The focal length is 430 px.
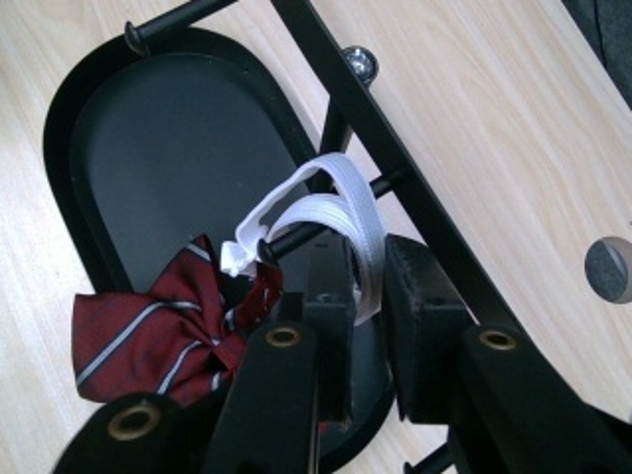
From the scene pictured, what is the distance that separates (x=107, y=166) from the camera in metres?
0.290

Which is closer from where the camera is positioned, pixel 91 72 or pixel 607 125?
pixel 91 72

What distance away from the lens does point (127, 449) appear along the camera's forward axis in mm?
51

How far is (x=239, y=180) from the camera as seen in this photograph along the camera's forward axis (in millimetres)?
294

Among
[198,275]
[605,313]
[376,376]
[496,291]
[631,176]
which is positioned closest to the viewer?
[496,291]

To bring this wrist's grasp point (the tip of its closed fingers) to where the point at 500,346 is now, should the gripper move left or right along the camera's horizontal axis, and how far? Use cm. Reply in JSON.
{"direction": "right", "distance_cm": 1.9}

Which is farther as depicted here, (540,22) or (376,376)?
(540,22)

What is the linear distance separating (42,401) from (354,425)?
7.65 inches

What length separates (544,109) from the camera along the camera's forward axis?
1.075 feet

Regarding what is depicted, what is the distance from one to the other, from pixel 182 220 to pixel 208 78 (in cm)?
10.4

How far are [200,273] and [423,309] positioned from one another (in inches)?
7.86

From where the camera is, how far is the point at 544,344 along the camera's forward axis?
0.297m

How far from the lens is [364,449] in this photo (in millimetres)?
274

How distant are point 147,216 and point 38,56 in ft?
0.461

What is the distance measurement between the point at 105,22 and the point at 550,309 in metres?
0.379

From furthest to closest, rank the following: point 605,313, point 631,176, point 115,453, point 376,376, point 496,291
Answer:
point 631,176 > point 605,313 > point 376,376 > point 496,291 > point 115,453

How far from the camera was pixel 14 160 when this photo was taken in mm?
287

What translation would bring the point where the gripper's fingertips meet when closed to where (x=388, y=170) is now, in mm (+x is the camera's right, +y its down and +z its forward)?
(9, -26, 4)

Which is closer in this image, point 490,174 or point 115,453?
point 115,453

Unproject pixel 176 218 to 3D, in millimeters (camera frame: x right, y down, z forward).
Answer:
(-93, -12, 286)

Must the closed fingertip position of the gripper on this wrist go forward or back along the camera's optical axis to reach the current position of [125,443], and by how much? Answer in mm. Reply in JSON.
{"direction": "back", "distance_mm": 61}

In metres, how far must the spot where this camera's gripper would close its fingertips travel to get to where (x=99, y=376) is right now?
0.190

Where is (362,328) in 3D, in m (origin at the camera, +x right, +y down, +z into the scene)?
(0.031, 0.061, 0.284)

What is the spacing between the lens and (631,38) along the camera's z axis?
117.0 cm

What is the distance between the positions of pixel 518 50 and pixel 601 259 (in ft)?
0.569

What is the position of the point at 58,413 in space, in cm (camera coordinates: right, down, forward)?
(-15.9, 10.9, 26.3)

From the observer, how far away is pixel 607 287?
1.019 ft
